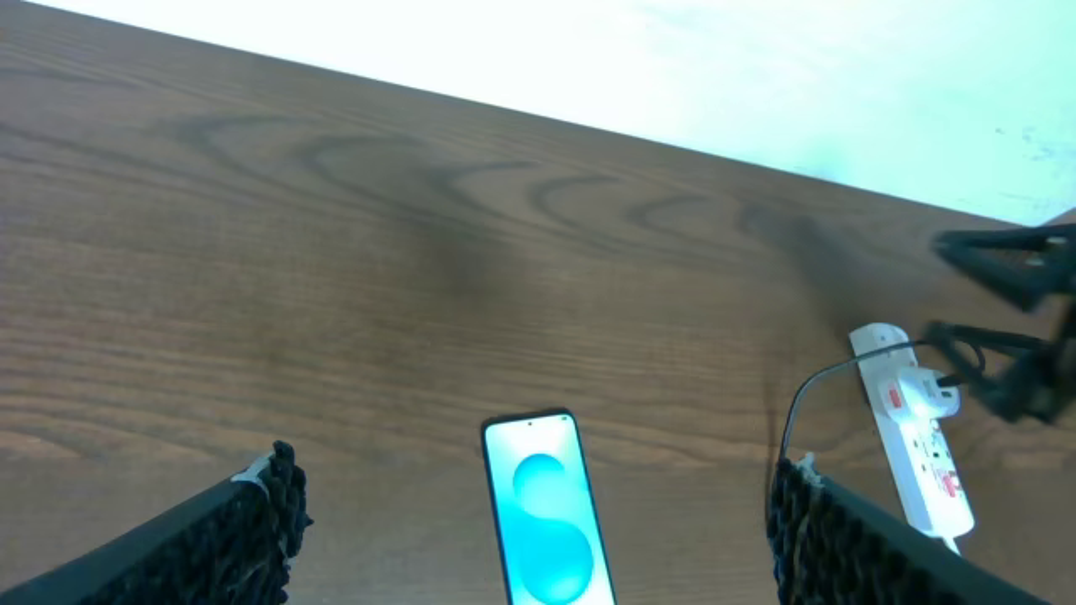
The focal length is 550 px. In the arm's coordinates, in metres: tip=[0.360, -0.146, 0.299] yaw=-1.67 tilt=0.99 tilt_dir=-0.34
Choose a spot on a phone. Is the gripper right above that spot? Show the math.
Phone: at (555, 565)
Going straight down, the gripper lands at: (376, 565)
Offset right in the picture ≈ 0.120 m
Offset up in the picture ≈ 0.003 m
Picture right, in the arm's axes = (cos(yaw), sin(yaw)) = (cos(-1.67), sin(-1.67)) = (-0.099, -0.995)
Picture up, in the arm's axes = (-sin(yaw), cos(yaw)) = (0.995, -0.099)
Move = offset right × picture right + offset up × picture up = 0.120 × (-0.099, -0.995) + 0.003 × (0.995, -0.099) = (-0.009, -0.120) m
New position = tip + move = (0.360, -0.146) + (-0.009, -0.120) = (0.351, -0.266) m
Length of the move = √((-0.009)² + (-0.120)²) = 0.120 m
Lined up (within 0.02 m)? 0.120 ≥ 0.02, so no
